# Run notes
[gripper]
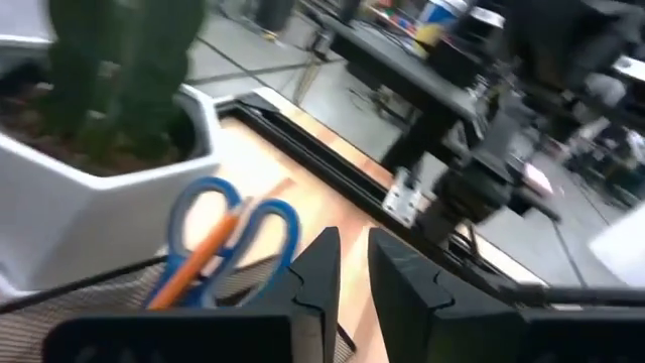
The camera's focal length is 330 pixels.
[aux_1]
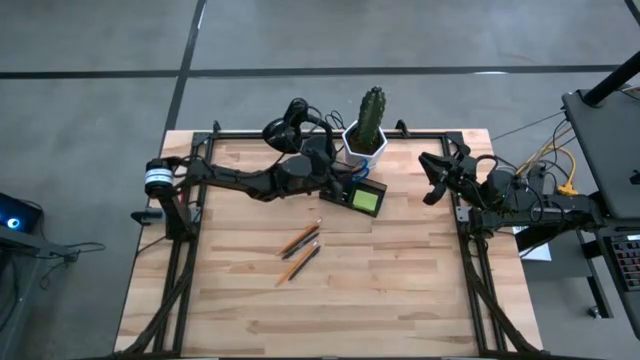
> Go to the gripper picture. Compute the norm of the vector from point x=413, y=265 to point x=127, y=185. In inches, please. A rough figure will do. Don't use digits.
Six inches
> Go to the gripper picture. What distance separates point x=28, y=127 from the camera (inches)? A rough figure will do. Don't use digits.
Seven inches
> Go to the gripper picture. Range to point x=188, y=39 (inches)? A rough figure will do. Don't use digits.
Seven inches
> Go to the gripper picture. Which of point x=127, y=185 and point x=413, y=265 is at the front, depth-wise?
Point x=413, y=265
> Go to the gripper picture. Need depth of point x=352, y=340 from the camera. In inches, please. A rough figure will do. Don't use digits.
Twelve inches
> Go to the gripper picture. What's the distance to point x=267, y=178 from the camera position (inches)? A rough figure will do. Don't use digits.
Sixteen inches
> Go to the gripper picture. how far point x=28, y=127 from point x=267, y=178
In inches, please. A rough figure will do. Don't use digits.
Ten inches
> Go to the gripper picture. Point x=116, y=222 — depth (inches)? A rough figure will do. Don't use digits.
Seven inches
